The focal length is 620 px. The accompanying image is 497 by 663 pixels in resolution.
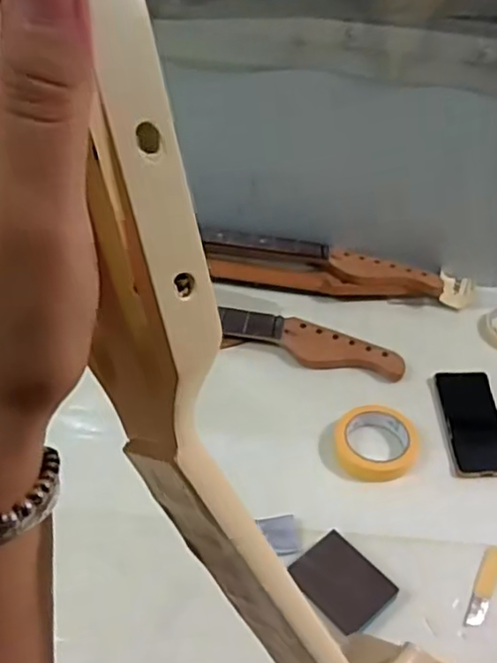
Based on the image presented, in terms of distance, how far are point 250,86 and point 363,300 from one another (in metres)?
0.313

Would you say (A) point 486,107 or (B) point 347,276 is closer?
(A) point 486,107

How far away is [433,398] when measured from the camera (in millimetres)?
796

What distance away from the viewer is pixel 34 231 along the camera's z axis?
0.506 feet

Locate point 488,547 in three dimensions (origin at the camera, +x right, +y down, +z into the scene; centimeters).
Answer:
(27.1, 24.3, 64.1)

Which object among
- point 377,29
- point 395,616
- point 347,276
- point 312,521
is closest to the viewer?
point 395,616

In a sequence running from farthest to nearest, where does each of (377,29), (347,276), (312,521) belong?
(347,276) > (377,29) > (312,521)

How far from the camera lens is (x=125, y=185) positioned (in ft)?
0.583

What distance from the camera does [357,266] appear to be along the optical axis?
37.40 inches

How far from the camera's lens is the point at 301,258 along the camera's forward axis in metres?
0.960

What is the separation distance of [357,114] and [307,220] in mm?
151

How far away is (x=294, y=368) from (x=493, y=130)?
1.332 ft

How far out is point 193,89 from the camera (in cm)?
89.0

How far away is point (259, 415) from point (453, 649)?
1.173 ft

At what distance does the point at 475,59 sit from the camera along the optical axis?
2.676 ft

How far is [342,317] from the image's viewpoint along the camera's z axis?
0.923 meters

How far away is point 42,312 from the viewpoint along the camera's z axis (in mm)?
160

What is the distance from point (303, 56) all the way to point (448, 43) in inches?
7.00

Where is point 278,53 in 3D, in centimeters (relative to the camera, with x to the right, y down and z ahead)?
(4.7, -33.1, 86.7)

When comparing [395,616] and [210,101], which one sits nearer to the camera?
[395,616]

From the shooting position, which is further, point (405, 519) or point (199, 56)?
point (199, 56)

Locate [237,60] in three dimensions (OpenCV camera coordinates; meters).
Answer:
(-0.005, -0.322, 0.874)

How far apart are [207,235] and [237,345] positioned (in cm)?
19.3
